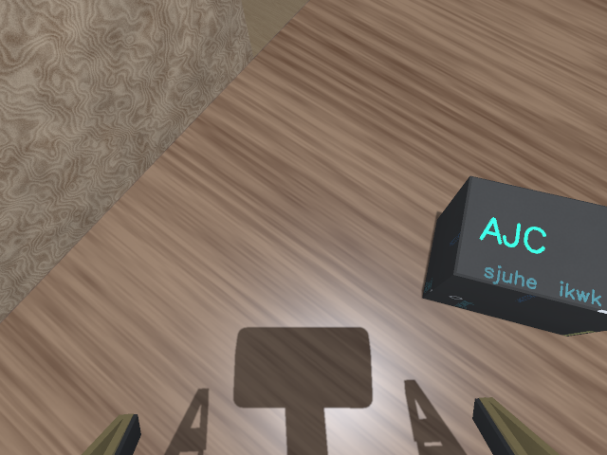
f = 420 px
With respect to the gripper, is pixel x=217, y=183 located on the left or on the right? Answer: left
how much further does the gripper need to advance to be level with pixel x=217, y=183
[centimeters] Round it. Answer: 13 cm
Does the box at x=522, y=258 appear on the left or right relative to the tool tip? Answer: right
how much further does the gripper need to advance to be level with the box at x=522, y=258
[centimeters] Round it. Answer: 5 cm
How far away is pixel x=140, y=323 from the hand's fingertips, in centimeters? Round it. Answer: 12 cm
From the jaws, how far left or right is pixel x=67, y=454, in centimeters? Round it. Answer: left: 10 cm
